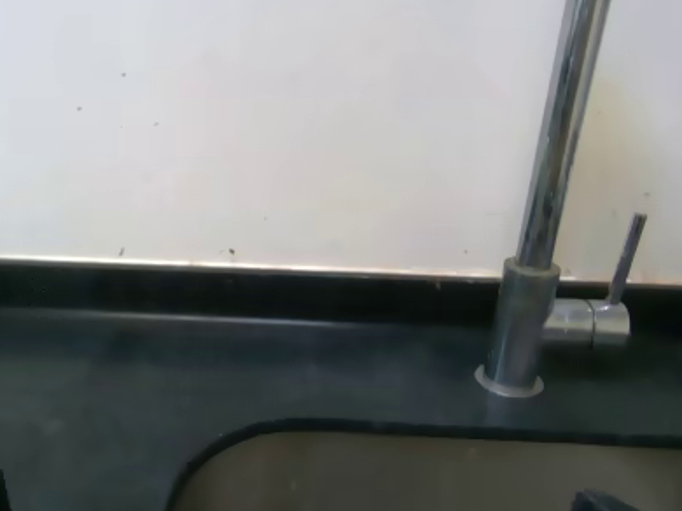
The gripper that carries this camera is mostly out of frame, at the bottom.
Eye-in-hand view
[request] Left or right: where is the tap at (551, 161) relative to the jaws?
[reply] right
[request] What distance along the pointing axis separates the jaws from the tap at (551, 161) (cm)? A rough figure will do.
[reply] 31
